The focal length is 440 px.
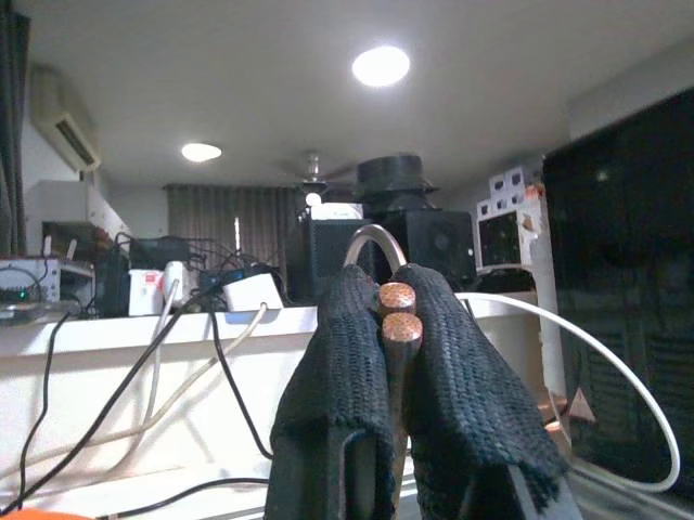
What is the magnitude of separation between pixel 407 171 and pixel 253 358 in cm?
44.9

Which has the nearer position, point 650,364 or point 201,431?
point 650,364

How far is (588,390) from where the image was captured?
1.898 ft

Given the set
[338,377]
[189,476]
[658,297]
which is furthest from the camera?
[189,476]

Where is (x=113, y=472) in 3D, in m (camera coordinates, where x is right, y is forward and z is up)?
(-0.298, 0.544, -0.266)

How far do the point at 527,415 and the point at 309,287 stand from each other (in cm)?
69.7

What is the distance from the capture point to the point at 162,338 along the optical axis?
519 millimetres

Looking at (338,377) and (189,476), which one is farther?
(189,476)

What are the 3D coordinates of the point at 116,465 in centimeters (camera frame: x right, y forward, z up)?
(-29.5, 54.5, -25.7)

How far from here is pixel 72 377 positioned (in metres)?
0.529

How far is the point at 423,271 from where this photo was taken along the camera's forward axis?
9.5cm

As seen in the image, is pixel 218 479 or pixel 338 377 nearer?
pixel 338 377

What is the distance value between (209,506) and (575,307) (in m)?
0.540

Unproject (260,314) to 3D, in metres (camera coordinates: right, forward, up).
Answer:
(-0.114, 0.550, -0.068)

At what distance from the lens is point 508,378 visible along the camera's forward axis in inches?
2.56

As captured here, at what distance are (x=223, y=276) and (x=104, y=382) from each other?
0.639 ft

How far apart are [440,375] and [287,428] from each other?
23mm

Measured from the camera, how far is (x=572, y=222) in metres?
0.595

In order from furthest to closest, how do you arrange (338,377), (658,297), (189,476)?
(189,476) > (658,297) > (338,377)

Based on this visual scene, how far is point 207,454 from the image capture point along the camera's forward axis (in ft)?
1.923

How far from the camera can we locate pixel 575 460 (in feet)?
1.959

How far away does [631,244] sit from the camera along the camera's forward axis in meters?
0.514

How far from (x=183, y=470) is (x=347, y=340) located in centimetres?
61.1
